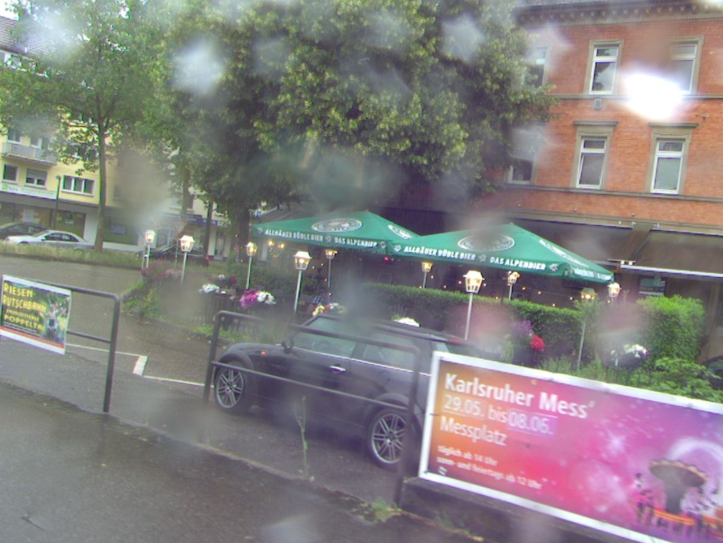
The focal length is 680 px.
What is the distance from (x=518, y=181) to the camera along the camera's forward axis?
26889 mm

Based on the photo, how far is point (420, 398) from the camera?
6.74 m

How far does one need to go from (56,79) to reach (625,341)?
31.5 meters

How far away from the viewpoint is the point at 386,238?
15446 mm

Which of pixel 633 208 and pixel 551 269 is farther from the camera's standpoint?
pixel 633 208

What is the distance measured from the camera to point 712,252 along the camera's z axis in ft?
70.3

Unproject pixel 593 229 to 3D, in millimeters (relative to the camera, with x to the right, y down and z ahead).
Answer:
(8621, -1492, 24572)

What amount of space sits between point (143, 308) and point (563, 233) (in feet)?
48.4

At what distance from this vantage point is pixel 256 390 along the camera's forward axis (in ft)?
26.7

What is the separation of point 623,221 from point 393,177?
8.91 meters

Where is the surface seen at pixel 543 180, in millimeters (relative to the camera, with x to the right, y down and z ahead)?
(7118, -3414, 26124)

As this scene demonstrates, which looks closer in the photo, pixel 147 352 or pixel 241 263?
pixel 147 352

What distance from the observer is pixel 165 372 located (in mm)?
11250

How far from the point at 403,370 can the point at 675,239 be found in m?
18.1

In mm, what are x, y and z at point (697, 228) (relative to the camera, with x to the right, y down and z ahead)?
(11681, -1454, 22793)

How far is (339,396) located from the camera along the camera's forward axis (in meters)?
7.36

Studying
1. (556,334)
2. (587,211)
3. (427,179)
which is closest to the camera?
(556,334)

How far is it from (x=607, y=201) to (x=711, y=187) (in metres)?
3.60

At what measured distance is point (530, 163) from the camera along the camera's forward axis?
32.8 meters

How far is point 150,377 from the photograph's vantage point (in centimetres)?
1062

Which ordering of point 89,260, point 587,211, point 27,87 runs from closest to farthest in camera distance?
point 587,211 → point 27,87 → point 89,260

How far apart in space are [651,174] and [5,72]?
32.1 m
